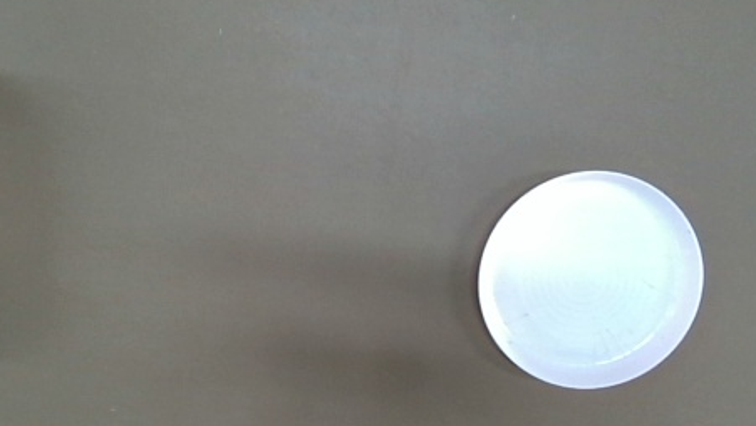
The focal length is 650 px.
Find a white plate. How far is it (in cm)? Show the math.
Location: (590, 275)
Opposite edges: (480, 280), (703, 280)
Size in pixels = 703 - 480 = 223 px
Physical size ≈ 18.5 cm
Depth = focal length · physical size / size in pixels = 650 · 18.5 / 223 = 53.9 cm
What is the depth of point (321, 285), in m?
0.566
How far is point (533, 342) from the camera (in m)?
0.560
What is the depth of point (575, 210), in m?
0.540
